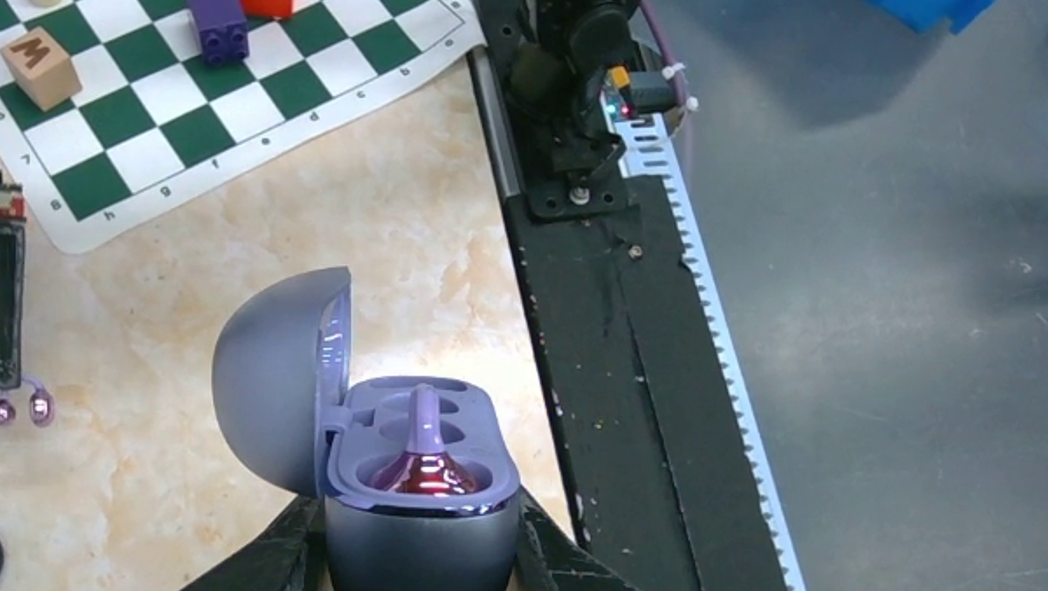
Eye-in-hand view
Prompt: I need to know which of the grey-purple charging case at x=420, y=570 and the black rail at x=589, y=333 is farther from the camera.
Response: black rail

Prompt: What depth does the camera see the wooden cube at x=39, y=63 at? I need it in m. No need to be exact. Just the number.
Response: 0.46

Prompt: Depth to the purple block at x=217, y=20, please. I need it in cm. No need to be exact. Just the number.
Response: 48

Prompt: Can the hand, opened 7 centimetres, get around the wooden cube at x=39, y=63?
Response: Yep.

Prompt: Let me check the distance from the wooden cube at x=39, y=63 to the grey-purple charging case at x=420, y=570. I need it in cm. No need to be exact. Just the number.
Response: 48

